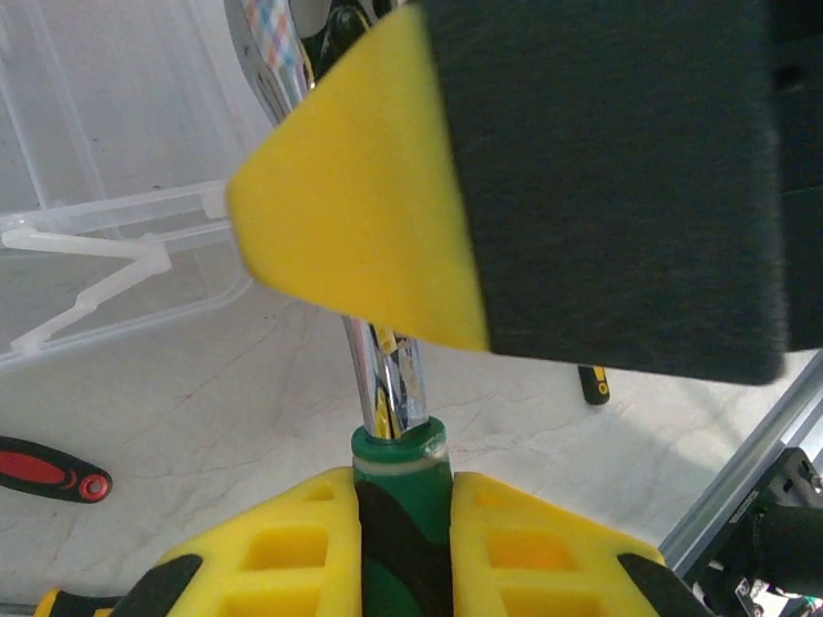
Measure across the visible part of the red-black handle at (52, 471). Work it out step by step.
Physical span ≈ 1.9 cm
Edges: (47, 496), (58, 451)
Span in the image = √((58 - 47)² + (496 - 451)²) = 46 px
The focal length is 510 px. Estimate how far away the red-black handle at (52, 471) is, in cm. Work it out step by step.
Depth = focal length × physical span / span in the image = 510 × 1.9 / 46 = 21.1 cm
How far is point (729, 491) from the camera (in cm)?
40.9
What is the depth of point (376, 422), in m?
0.08
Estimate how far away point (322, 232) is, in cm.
5.9
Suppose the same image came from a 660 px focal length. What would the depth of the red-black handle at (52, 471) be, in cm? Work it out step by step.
Depth = focal length × physical span / span in the image = 660 × 1.9 / 46 = 27.3 cm
